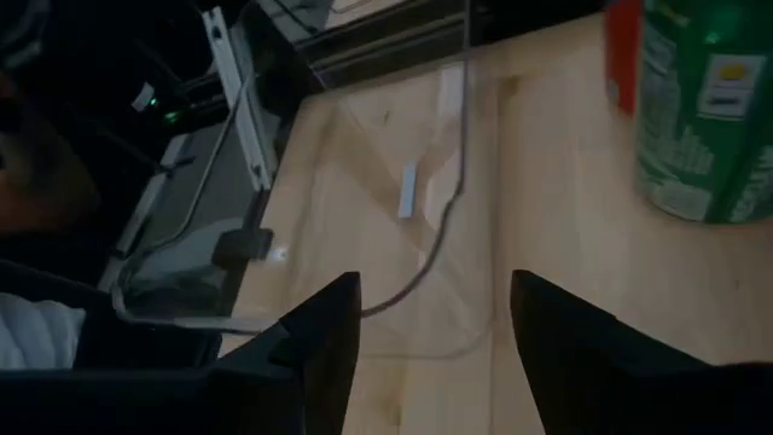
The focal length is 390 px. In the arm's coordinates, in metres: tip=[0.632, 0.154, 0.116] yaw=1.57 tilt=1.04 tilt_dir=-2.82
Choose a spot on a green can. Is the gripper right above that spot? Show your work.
Green can: pixel (707, 110)
Going straight down, the gripper lands at: (514, 370)
Error right in the picture ≈ 0.091 m
Error up in the picture ≈ 0.059 m
Picture right, in the arm's axes = (cos(yaw), sin(yaw)) = (cos(1.57), sin(1.57)) = (0.001, 1.000)
Picture up, in the arm's axes = (-sin(yaw), cos(yaw)) = (-1.000, 0.001)
Move = error right × picture right + error up × picture up = 0.091 × (0.001, 1.000) + 0.059 × (-1.000, 0.001) = (-0.059, 0.091) m
Target = tip + move = (0.632, 0.154) + (-0.059, 0.091) = (0.573, 0.245) m
Distance to move = √((-0.059)² + 0.091²) = 0.108 m
Lined up (within 0.02 m)? 0.108 ≥ 0.02, so no
